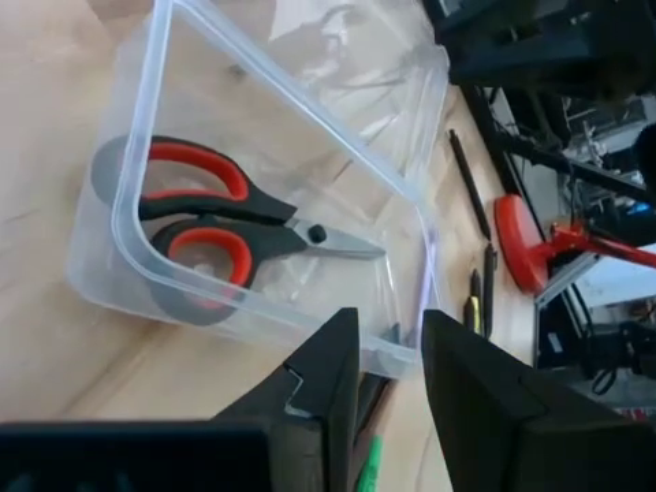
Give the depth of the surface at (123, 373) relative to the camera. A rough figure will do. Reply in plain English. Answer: About 6 inches from the camera.
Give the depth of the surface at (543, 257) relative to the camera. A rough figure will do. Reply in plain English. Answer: About 26 inches from the camera.
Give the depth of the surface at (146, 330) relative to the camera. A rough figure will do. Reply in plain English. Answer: About 7 inches from the camera.
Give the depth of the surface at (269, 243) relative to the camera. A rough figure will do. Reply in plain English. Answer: About 9 inches from the camera.
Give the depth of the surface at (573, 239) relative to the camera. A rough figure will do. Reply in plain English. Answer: About 25 inches from the camera.
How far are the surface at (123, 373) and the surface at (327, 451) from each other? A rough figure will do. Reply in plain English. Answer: Roughly 5 inches in a straight line.
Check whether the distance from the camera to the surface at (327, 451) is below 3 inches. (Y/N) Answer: Y
